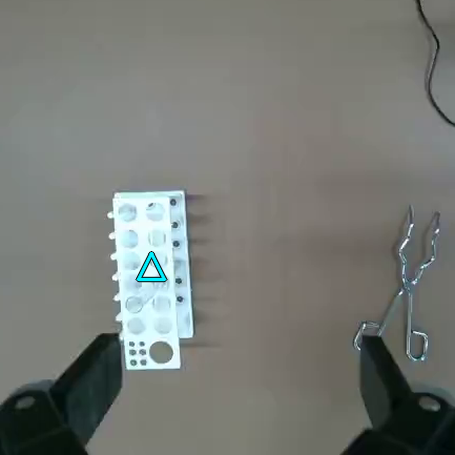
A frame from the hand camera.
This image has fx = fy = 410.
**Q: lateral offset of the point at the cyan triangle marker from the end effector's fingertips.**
For the fingers to line up with the point at the cyan triangle marker, the hand should shift 13.8 cm to the left.

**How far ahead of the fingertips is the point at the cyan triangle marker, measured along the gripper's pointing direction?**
Looking down the gripper's axis, the fingertips are behind the point at the cyan triangle marker by 34.0 cm.

